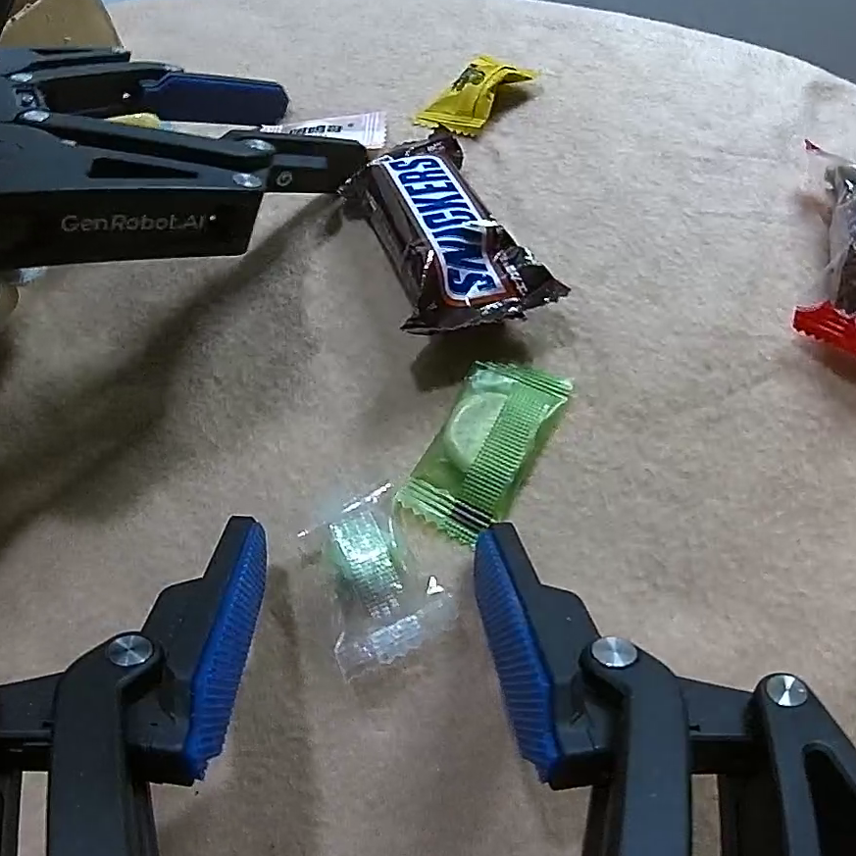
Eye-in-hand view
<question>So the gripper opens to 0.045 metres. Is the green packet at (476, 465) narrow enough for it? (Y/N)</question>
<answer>Y</answer>
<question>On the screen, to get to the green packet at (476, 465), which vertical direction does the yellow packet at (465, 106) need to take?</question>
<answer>Down</answer>
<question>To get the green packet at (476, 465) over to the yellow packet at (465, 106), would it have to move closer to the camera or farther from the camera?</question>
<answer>Farther</answer>
